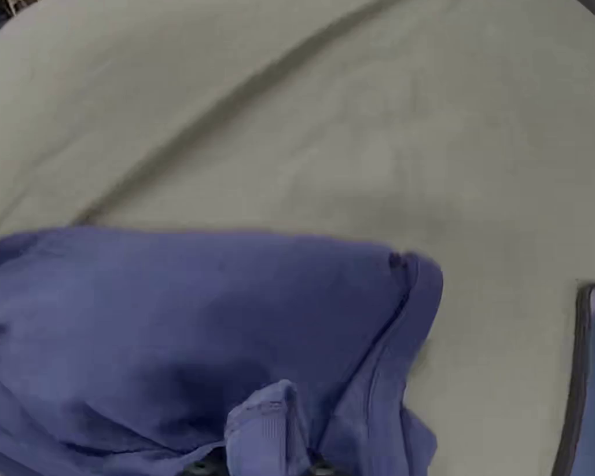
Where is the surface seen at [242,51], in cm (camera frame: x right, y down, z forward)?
(-4.8, -18.7, 29.4)

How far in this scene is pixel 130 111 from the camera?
0.871ft

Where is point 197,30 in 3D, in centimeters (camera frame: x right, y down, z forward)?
(-10.6, -25.1, 33.3)

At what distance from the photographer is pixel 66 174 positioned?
0.236 m

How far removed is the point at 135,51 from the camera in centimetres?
33.0

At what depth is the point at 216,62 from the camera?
28.8 cm

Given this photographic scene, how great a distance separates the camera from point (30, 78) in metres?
0.370

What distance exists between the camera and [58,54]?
15.43 inches

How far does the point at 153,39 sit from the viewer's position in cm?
34.1

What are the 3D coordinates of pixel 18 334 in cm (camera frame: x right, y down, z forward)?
(-13.7, 4.1, 11.7)

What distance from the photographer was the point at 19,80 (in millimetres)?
383

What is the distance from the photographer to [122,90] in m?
0.287
